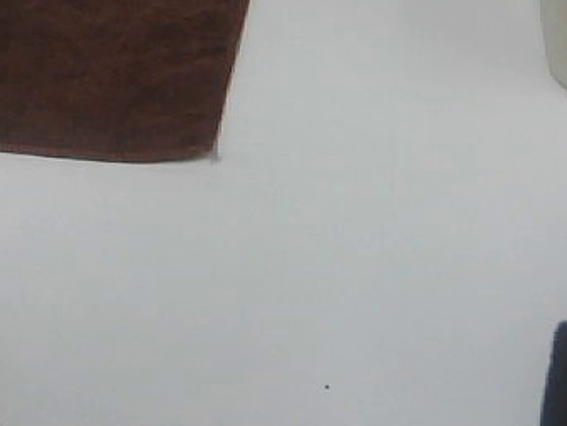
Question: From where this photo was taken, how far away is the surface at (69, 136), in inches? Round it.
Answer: From the look of it, the surface at (69, 136) is 18 inches from the camera.

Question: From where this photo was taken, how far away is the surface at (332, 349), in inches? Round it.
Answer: From the look of it, the surface at (332, 349) is 15 inches from the camera.

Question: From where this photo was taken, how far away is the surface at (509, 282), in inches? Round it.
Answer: From the look of it, the surface at (509, 282) is 16 inches from the camera.

